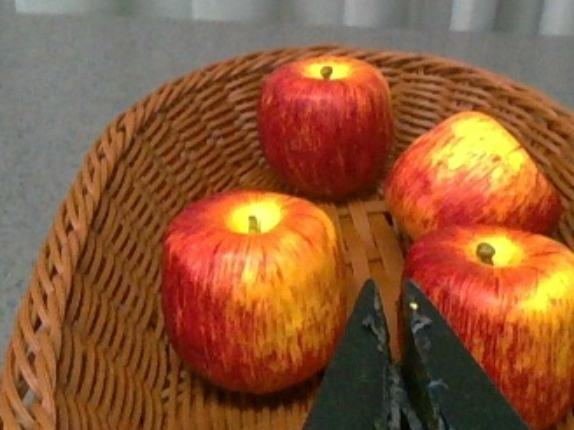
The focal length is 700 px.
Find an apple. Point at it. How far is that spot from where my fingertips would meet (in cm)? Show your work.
Where the fingertips would meet: at (381, 269), depth ≈ 10.2 cm
Apple: at (324, 107), depth ≈ 33.3 cm
Ahead = object depth - fingertip depth = 33.3 - 10.2 = 23.1 cm
Right of the fingertips ≈ -0.4 cm
Down from the fingertips ≈ -3.5 cm
Straight-line distance = √(ahead² + right² + down²) = √(23.1² + (-0.4)² + (-3.5)²) = 23.4 cm
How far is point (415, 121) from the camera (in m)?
0.402
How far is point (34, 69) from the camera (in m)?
0.542
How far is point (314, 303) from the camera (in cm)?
23.4
